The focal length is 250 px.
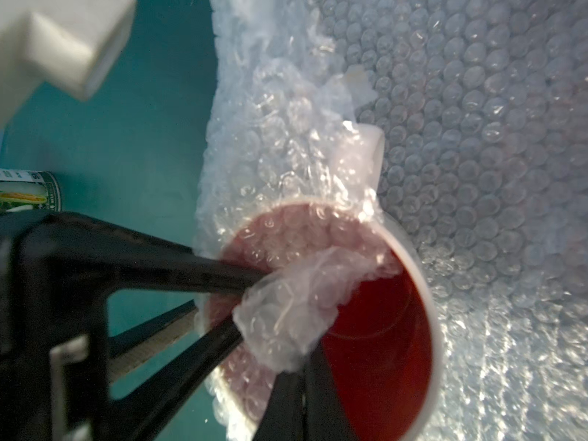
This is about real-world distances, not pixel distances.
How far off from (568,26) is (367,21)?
0.309 feet

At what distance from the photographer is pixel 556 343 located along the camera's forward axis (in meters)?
0.119

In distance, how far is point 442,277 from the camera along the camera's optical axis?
13.8cm

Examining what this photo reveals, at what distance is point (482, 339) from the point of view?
0.432 feet

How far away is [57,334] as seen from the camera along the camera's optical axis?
0.200 feet

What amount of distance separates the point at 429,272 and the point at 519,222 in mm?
48

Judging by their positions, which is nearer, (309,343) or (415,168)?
(309,343)

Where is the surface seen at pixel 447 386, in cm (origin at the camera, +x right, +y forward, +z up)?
(8.5, 14.0, -8.6)

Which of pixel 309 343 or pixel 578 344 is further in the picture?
pixel 578 344

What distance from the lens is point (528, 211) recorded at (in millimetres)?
120

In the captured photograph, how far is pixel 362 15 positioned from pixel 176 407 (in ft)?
0.654

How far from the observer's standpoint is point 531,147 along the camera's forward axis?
118 millimetres

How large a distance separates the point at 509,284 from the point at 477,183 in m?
0.050

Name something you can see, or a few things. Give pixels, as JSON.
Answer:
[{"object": "mug", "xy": [383, 343]}]

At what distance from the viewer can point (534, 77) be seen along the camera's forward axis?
0.115 meters

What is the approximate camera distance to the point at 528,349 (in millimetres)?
124

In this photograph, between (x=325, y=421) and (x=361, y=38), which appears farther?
(x=361, y=38)

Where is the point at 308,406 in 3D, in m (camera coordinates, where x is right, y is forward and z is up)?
(0.004, 0.064, -0.044)
